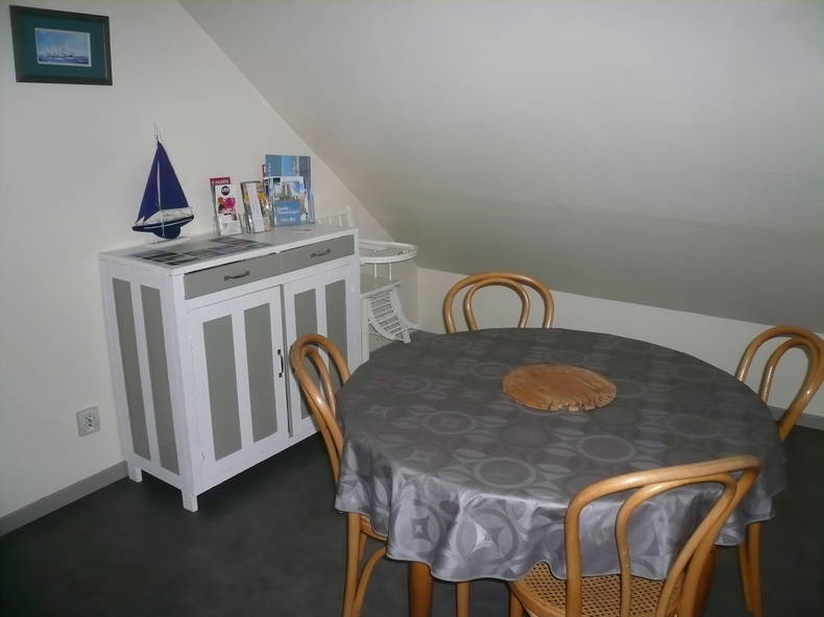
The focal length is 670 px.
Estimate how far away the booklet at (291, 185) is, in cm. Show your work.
Endpoints: (288, 154), (288, 225)
Real size ≈ 32.5 cm
Size in pixels = 225 - 154 = 71 px
Depth = focal length * real size / size in pixels = 670 * 32.5 / 71 = 306.7 cm
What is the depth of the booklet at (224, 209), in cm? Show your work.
Endpoints: (222, 177), (230, 234)
Real size ≈ 24.6 cm
Size in pixels = sqrt((230 - 222)^2 + (234 - 177)^2) = 58 px
Depth = focal length * real size / size in pixels = 670 * 24.6 / 58 = 284.2 cm
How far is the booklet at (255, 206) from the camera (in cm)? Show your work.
Endpoints: (253, 180), (259, 232)
Real size ≈ 22.5 cm
Size in pixels = sqrt((259 - 253)^2 + (232 - 180)^2) = 52 px
Depth = focal length * real size / size in pixels = 670 * 22.5 / 52 = 289.9 cm
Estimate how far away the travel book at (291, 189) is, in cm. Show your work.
Endpoints: (288, 154), (288, 225)
Real size ≈ 32.5 cm
Size in pixels = 225 - 154 = 71 px
Depth = focal length * real size / size in pixels = 670 * 32.5 / 71 = 306.7 cm
